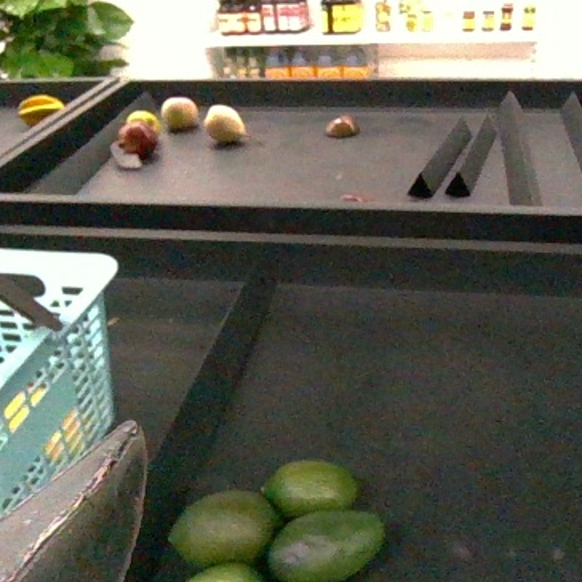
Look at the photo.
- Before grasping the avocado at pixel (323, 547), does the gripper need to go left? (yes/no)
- Yes.
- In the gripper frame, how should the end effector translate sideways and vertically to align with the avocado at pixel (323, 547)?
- 33 mm left, 356 mm down.
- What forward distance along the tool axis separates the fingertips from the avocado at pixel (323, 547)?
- 271 mm.
